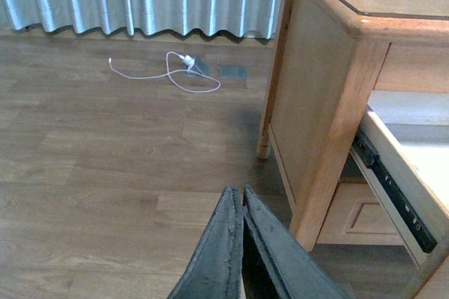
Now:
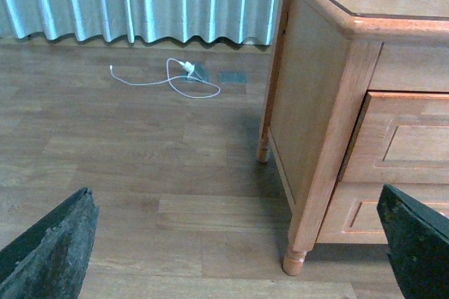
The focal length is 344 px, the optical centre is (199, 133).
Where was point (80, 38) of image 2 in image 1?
[78, 30]
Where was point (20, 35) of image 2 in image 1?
[17, 26]
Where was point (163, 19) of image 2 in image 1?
[163, 11]
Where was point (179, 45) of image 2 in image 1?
[179, 38]
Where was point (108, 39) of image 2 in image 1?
[107, 31]
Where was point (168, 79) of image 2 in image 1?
[168, 73]
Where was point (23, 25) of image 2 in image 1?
[21, 16]
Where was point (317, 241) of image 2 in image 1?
[317, 241]
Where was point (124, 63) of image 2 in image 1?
[124, 56]
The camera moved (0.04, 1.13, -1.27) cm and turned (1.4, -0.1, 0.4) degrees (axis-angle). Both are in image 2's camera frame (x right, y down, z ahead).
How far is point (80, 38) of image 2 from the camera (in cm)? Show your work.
Match in image 1: (78, 30)
Lens distortion: small
With the camera's turn undone = (78, 30) rotated by (-1.4, 0.1, -0.4) degrees = (79, 40)
Disparity in y = 40 - 38 = 2 px, too small to triangulate
Estimated depth ~ 164.7 cm
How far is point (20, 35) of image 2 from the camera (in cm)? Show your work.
Match in image 1: (17, 26)
Lens distortion: small
With the camera's turn undone = (17, 26) rotated by (-1.4, 0.1, -0.4) degrees = (18, 37)
Disparity in x = 18 - 20 = -2 px, too small to triangulate
Estimated depth ~ 164.4 cm
